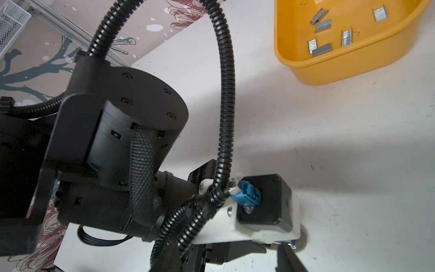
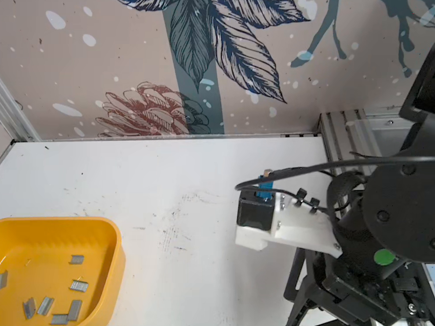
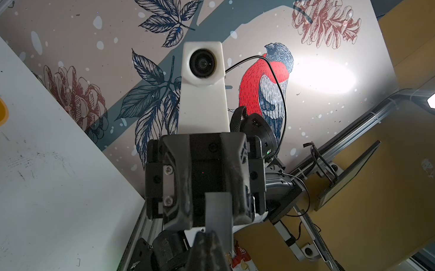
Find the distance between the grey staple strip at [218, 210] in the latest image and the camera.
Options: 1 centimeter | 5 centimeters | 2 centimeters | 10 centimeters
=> 10 centimeters
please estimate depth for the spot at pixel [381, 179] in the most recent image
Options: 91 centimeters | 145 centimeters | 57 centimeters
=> 91 centimeters
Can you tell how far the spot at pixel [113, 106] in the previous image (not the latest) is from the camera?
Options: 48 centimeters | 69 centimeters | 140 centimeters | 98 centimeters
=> 69 centimeters
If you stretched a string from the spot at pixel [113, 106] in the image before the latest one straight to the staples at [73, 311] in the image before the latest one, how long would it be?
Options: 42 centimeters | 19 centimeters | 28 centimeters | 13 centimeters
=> 42 centimeters
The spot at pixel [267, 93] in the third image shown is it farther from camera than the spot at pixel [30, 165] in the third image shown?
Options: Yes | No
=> Yes
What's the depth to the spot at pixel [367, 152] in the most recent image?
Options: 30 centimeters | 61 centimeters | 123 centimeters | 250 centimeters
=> 61 centimeters
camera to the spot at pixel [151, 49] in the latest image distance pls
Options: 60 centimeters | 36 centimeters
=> 60 centimeters
